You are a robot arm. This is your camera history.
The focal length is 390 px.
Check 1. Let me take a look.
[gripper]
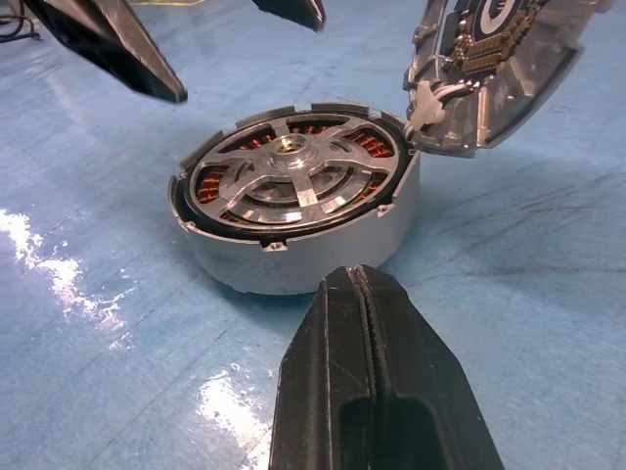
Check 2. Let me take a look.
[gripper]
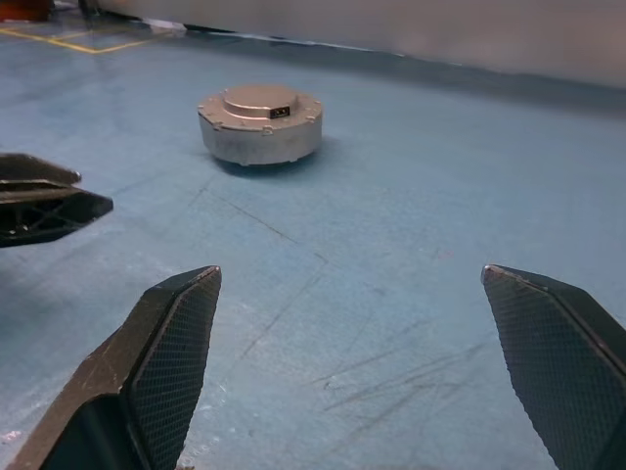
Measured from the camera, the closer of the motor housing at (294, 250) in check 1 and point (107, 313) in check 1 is the motor housing at (294, 250) in check 1.
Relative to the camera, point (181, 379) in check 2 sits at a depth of 3.0 in.
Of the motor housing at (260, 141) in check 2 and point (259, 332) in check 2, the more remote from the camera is the motor housing at (260, 141) in check 2.
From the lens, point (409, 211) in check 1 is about 5.5 in away.
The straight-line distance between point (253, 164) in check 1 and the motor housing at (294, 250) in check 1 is 2.2 in.
